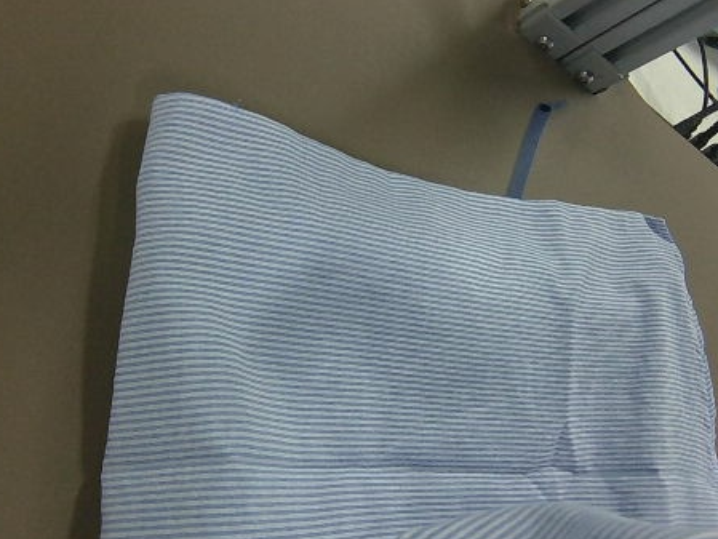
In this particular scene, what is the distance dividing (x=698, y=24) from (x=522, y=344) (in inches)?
7.01

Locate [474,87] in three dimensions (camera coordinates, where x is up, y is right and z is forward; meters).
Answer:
(0.093, 0.059, 0.379)

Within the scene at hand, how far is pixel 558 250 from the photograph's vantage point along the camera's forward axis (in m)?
0.374

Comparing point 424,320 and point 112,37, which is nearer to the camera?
point 112,37

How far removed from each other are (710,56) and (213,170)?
58.4cm

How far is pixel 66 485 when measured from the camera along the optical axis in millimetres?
242

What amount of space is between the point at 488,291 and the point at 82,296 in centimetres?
17.8

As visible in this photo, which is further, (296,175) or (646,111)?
(646,111)

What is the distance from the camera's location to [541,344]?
0.354 m

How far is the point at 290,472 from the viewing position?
27.3 cm

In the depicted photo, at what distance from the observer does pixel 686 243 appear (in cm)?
44.9

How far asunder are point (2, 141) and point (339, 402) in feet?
0.505

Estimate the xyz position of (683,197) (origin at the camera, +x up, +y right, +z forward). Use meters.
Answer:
(0.044, 0.200, 0.458)

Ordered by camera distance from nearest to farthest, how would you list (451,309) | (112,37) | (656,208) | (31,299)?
(31,299), (112,37), (451,309), (656,208)

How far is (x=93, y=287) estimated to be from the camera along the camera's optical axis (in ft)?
0.854

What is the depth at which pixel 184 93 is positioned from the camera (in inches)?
11.13

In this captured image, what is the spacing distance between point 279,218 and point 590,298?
174 millimetres

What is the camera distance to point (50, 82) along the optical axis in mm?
266

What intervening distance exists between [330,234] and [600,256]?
0.161m

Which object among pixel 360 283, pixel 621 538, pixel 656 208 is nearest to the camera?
pixel 621 538

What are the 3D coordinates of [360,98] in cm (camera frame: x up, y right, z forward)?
(7.9, 0.1, 34.0)

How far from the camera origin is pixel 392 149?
34.4cm

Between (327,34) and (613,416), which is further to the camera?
(613,416)
